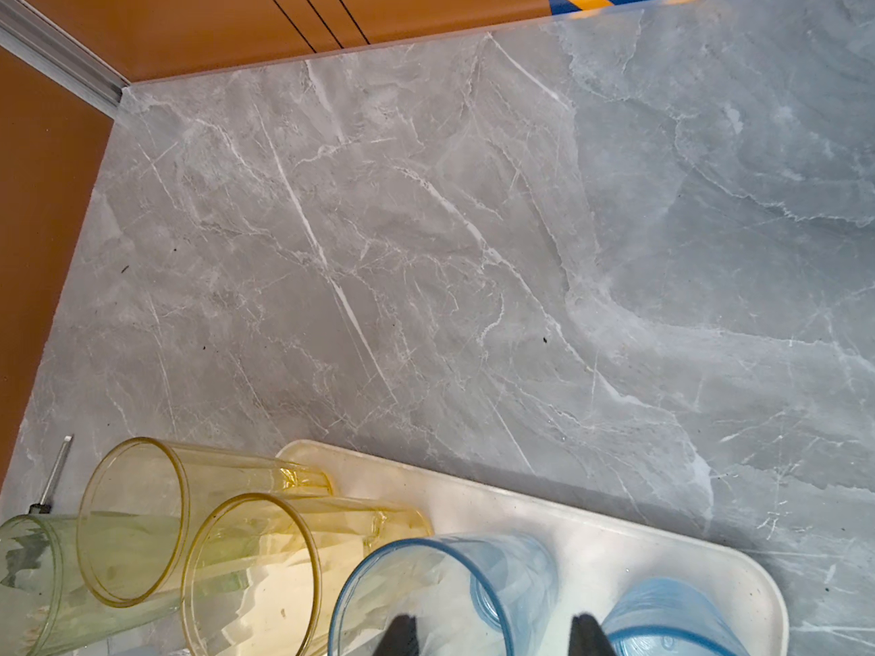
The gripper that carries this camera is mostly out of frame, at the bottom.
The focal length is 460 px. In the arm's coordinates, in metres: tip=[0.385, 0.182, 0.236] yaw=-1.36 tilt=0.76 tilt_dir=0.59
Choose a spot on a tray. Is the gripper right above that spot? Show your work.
Tray: at (612, 553)
Where the gripper would land: (610, 537)
Gap right in the image ≈ 0.001 m
Gap up in the image ≈ -0.009 m
Image right, in the arm's axes = (cos(yaw), sin(yaw)) = (cos(-1.36), sin(-1.36)) = (0.209, -0.978)
Image up, in the arm's axes = (-sin(yaw), cos(yaw)) = (0.978, 0.209)
Move = gap right × image right + gap up × image up = 0.001 × (0.209, -0.978) + (-0.009) × (0.978, 0.209) = (-0.009, -0.003) m
Target = tip + move = (0.385, 0.182) + (-0.009, -0.003) = (0.376, 0.179) m
Length of the move = √((-0.009)² + (-0.003)²) = 0.009 m
Lined up (within 0.02 m)? 0.009 < 0.02, so yes
